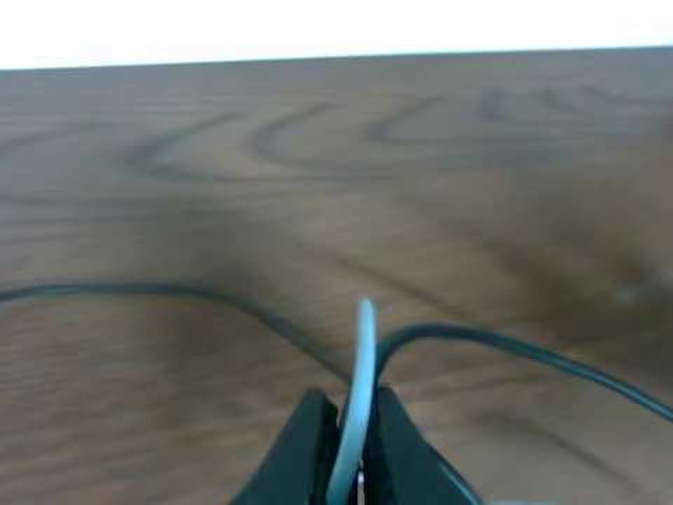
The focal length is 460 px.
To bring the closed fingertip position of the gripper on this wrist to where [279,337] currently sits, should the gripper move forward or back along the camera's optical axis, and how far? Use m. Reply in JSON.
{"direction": "forward", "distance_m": 0.199}

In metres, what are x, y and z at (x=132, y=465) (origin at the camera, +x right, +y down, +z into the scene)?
(-0.108, 0.112, 0.242)

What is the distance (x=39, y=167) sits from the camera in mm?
316

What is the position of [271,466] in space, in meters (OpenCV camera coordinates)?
(-0.009, 0.030, 0.064)

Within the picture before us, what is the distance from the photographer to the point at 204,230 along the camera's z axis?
0.320m

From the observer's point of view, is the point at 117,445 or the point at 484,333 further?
the point at 484,333

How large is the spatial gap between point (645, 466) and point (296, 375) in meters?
0.249

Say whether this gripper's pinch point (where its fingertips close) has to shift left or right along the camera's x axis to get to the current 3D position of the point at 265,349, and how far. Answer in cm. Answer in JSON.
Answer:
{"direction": "left", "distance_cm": 4.6}

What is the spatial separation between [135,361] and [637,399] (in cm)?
34.9

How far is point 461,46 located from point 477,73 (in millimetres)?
36

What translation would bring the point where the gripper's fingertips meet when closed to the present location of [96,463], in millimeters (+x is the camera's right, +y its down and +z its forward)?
(-127, 76, 143)

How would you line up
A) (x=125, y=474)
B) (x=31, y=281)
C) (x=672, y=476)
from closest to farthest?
(x=125, y=474), (x=31, y=281), (x=672, y=476)

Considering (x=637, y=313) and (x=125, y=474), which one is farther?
(x=637, y=313)

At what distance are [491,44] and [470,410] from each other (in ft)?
1.331

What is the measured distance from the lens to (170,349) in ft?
0.902

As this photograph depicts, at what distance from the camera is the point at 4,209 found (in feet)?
0.972

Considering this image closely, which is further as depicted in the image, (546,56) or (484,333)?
(546,56)

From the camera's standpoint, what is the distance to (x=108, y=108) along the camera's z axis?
355 mm

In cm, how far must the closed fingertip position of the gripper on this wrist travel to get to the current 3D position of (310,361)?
19.9

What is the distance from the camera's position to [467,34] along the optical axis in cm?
48.0

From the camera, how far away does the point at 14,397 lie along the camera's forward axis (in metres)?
0.246

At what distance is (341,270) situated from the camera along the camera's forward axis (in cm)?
32.8

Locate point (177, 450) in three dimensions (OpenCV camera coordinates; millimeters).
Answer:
(-87, 108, 250)

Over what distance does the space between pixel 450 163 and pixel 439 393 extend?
0.681 feet

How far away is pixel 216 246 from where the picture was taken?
317 millimetres

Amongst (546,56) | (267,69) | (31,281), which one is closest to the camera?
(31,281)

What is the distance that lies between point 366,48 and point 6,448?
1.388 feet
